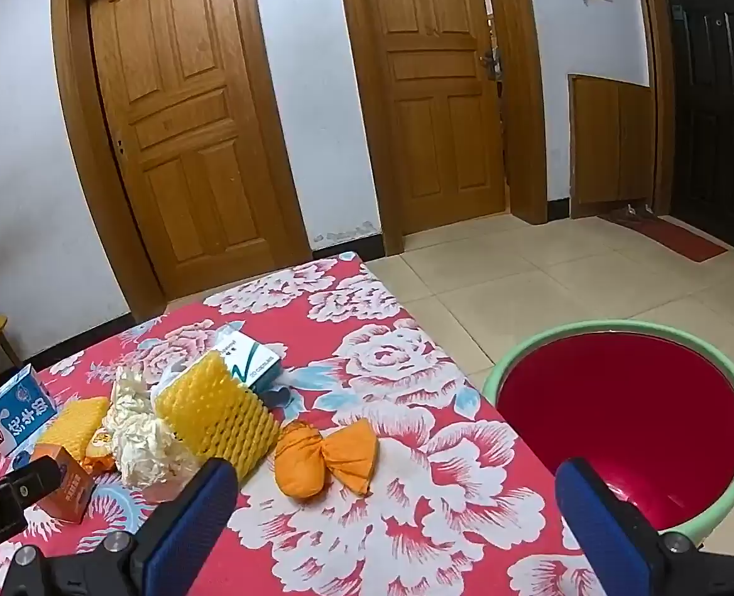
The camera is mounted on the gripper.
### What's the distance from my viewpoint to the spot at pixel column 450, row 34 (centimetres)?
About 173.7 centimeters

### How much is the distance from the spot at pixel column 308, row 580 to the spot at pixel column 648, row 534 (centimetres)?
About 17.1 centimeters

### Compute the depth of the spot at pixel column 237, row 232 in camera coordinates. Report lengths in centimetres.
About 194.0 centimeters

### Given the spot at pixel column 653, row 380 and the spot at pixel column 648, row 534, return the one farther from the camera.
The spot at pixel column 653, row 380

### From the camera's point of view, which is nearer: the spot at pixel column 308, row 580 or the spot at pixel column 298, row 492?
The spot at pixel column 308, row 580

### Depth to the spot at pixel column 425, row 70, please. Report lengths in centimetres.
About 179.3 centimeters

